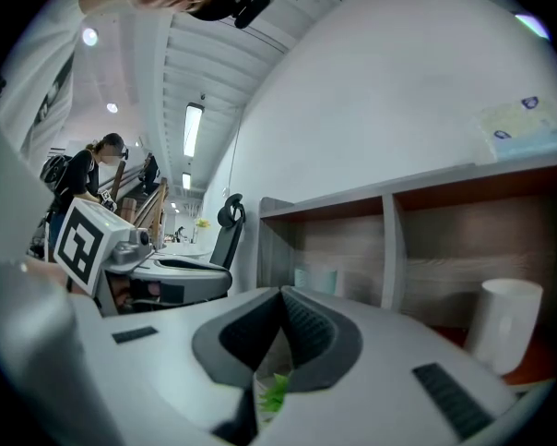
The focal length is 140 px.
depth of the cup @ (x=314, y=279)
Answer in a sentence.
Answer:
The cup @ (x=314, y=279) lies at roughly 0.22 m from the camera.
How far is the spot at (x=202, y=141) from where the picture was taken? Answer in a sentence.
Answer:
The range from the camera to the spot at (x=202, y=141) is 2.12 m.
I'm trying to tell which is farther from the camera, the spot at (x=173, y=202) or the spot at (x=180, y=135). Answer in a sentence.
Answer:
For the spot at (x=173, y=202) versus the spot at (x=180, y=135), the deeper object is the spot at (x=173, y=202).
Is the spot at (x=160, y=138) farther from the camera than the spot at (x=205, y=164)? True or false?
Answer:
false
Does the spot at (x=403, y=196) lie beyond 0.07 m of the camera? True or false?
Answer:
true
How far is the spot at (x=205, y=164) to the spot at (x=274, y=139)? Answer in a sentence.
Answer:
The actual distance between the spot at (x=205, y=164) and the spot at (x=274, y=139) is close to 2.92 m.
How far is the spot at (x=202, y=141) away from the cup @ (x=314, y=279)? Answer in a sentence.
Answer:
The vector from the spot at (x=202, y=141) to the cup @ (x=314, y=279) has a length of 2.85 m.
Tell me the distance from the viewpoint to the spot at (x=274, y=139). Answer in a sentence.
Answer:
From the viewpoint of this photo, the spot at (x=274, y=139) is 0.66 m away.
